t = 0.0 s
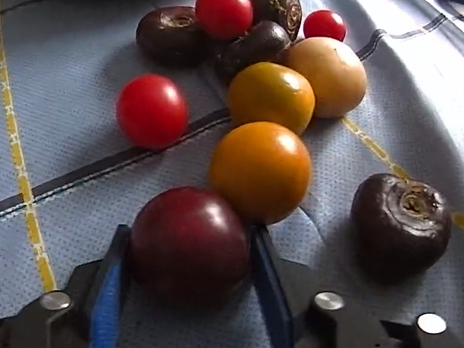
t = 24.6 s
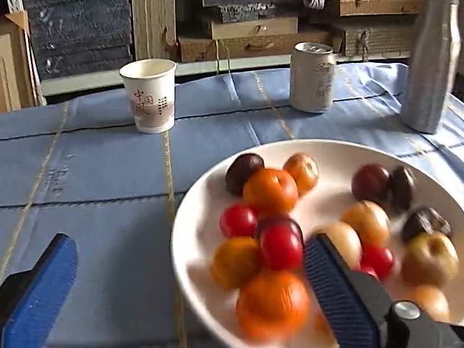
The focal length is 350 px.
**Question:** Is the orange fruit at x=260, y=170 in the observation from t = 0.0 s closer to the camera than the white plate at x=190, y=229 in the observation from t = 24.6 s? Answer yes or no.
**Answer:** Yes

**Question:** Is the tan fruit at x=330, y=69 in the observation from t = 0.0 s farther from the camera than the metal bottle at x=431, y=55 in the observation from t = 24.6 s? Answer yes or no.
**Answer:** No

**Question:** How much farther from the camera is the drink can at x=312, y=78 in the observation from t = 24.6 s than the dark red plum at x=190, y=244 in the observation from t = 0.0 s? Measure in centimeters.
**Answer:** 34.8

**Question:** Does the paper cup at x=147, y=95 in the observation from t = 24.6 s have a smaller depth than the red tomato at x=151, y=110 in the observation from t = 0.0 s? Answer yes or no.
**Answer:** No

